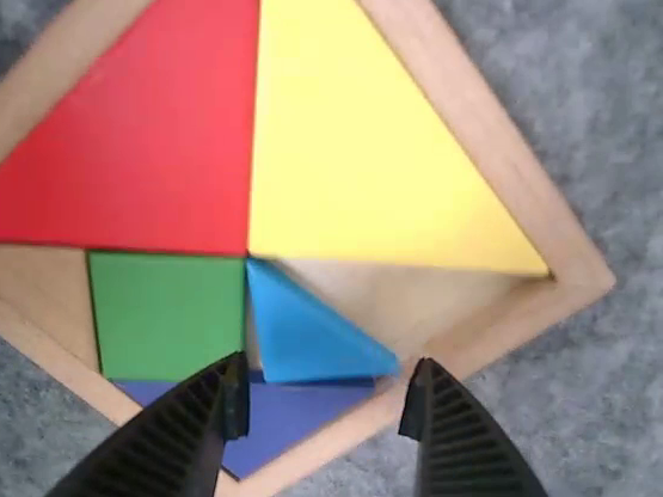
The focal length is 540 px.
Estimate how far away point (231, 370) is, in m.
0.117
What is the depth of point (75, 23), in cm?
10.3
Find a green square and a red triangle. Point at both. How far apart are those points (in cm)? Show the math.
Green square: pixel (167, 310), depth ≈ 12.9 cm
Red triangle: pixel (139, 161), depth ≈ 11.4 cm
Difference across the image ≈ 3.2 cm
Depth difference = 12.9 − 11.4 = 1.5 cm
Distance = √(difference across the image² + depth difference²) = √(3.2² + 1.5²) = 3.5 cm
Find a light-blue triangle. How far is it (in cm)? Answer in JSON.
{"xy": [308, 343], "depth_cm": 13.0}
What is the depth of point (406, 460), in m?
0.163
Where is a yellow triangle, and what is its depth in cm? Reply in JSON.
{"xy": [364, 178], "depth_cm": 11.5}
